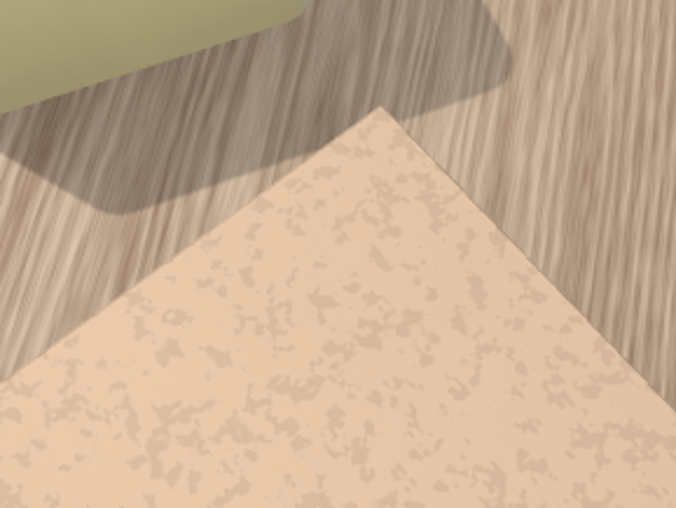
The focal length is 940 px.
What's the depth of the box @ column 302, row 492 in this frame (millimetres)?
185 millimetres.

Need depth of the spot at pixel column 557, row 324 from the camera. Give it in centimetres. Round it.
21 centimetres.

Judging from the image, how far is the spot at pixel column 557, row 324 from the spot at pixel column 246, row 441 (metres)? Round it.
0.07 metres.

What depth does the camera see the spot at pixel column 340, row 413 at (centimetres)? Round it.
19 centimetres.

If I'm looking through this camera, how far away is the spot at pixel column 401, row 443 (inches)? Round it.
8 inches.

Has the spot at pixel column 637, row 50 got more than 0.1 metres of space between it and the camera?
Yes.

